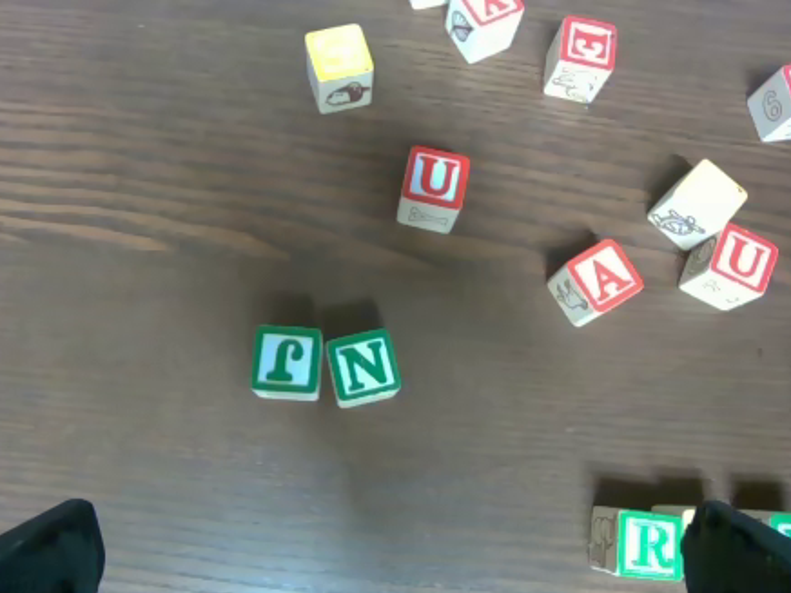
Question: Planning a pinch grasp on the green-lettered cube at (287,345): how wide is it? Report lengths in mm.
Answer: 29 mm

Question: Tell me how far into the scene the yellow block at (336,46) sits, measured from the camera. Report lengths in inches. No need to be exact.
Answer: 12 in

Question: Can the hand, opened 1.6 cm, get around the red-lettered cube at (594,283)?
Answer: no

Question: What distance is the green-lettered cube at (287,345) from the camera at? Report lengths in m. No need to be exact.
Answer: 0.27 m

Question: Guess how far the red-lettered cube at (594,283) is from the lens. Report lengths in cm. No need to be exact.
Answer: 29 cm

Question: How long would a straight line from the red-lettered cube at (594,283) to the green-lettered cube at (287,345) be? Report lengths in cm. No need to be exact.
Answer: 15 cm

